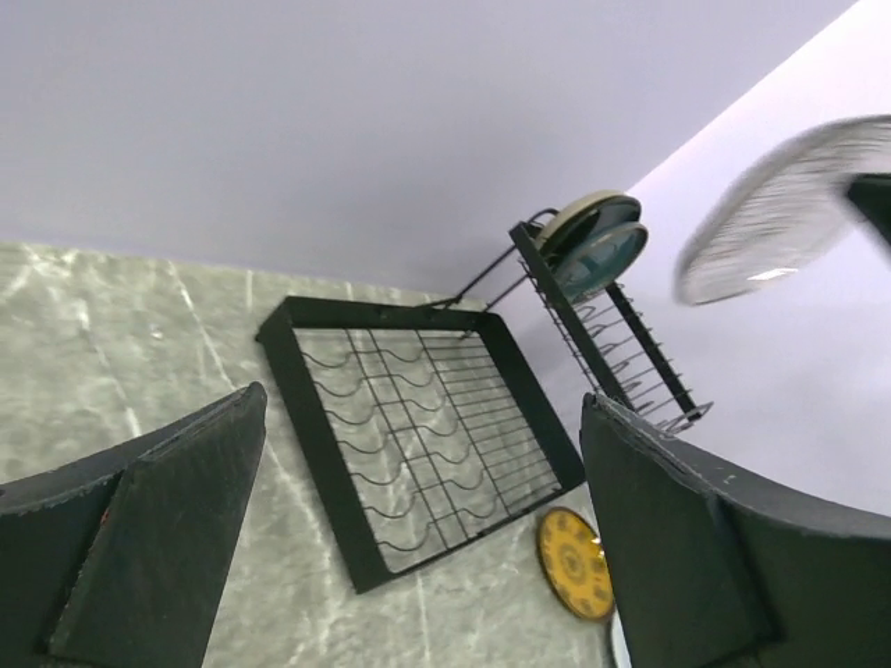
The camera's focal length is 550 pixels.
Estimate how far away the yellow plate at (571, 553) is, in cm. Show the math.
Real size ≈ 14.4 cm
Opposite edges: (557, 508), (590, 620)
Size in pixels = √((590 − 557)² + (620 − 508)²) = 117 px
Depth = focal length × real size ÷ size in pixels = 550 × 14.4 ÷ 117 = 67.7 cm
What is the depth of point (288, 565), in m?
0.461
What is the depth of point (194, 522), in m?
0.108
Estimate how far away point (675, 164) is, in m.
0.827
